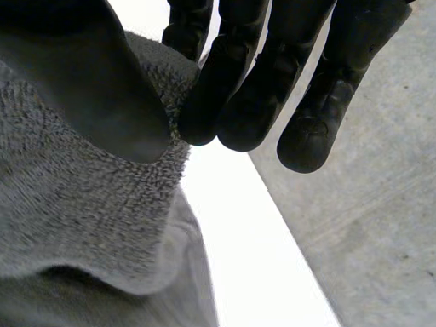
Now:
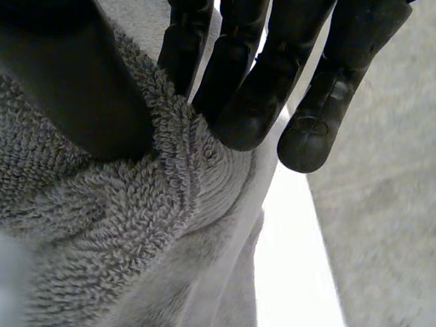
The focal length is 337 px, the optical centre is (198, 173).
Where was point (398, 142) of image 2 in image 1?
[355, 187]
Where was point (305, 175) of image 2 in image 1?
[289, 229]
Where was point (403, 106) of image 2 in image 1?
[350, 157]
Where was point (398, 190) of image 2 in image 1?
[366, 227]
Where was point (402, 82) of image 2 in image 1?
[344, 138]
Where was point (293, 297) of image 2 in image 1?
out of view
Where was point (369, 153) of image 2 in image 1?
[335, 201]
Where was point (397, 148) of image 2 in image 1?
[355, 192]
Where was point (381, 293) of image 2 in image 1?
[378, 319]
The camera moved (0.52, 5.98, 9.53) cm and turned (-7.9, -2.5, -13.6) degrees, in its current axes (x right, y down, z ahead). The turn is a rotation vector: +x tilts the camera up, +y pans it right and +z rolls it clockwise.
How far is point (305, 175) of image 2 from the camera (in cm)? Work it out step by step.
In image 1: (289, 229)
Lens distortion: small
Without the rotation = (289, 229) rotated by (7.9, 2.5, 13.6) degrees = (293, 204)
Shift in y = 204 − 175 = 29 px
Pixels from centre = 204 − 173 = 31 px
Depth = (focal length × move down − pixels from centre × move ahead) ÷ shift = (337 × 5.98 − 31 × 9.53) ÷ 29 = (2015.26 − 295.43) ÷ 29 = 1719.83 ÷ 29 = 59.3 cm
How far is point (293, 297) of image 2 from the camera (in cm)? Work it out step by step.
In image 1: out of view, so can't triangulate
Depth by eye ≈ 40.9 cm
